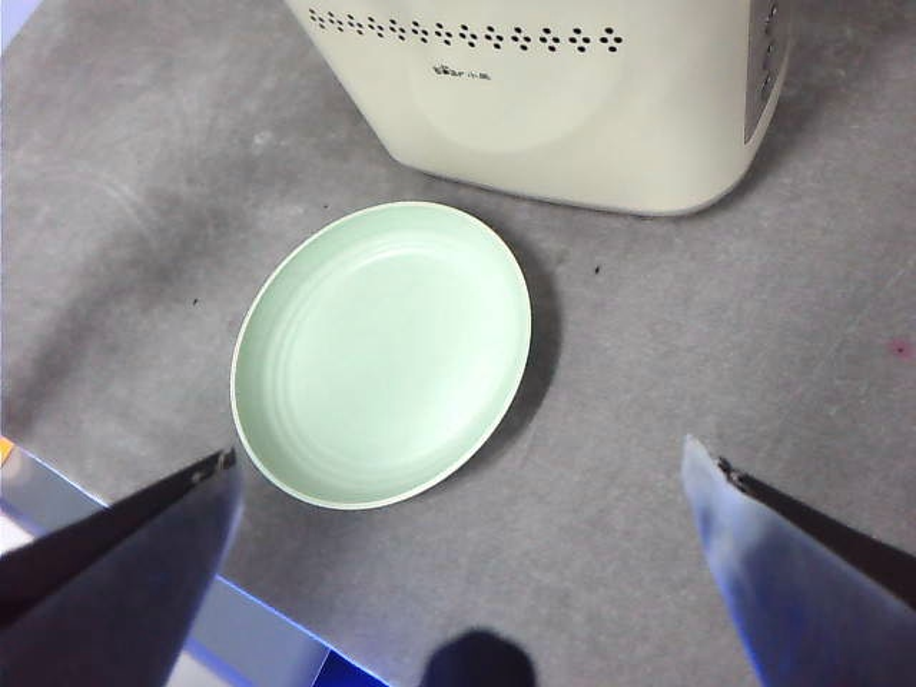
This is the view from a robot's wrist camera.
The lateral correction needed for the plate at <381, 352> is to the left.
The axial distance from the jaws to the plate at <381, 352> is 26.5 centimeters.
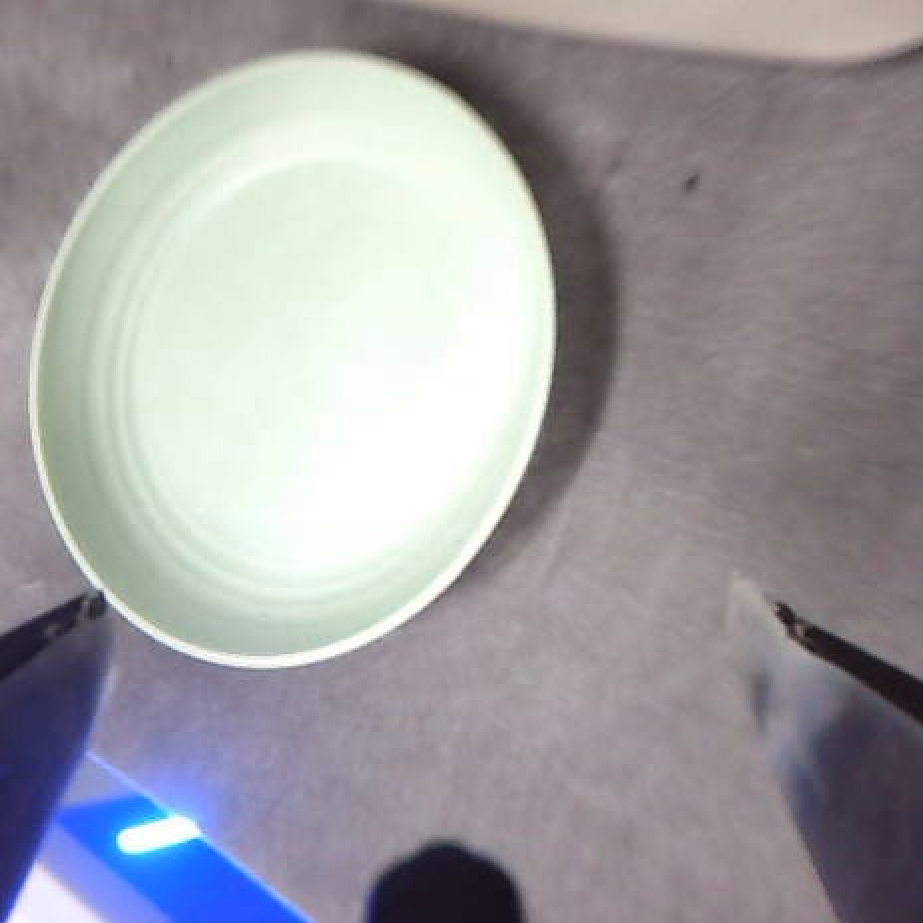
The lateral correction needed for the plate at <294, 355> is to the left.
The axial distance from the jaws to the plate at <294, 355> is 18.4 centimeters.
